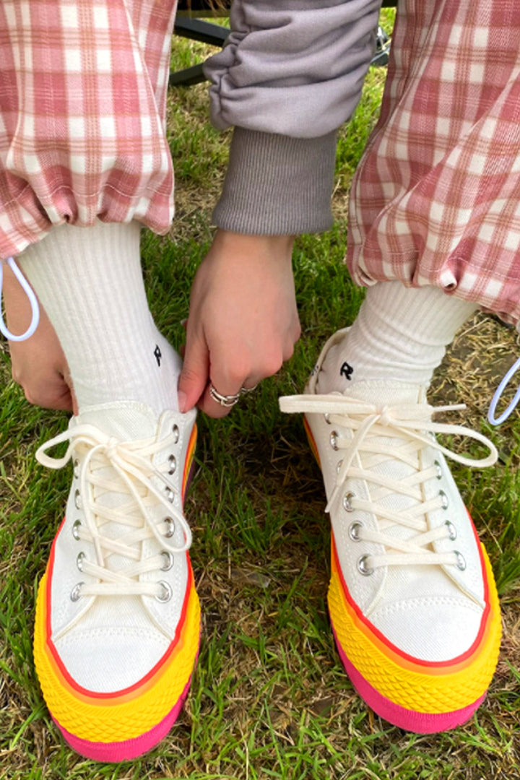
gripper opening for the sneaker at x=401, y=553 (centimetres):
9.7
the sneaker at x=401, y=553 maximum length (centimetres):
26.6
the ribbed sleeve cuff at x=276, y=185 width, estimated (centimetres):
8.6
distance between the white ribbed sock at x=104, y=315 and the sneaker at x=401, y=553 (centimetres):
24.7
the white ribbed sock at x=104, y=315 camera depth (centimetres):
67.7
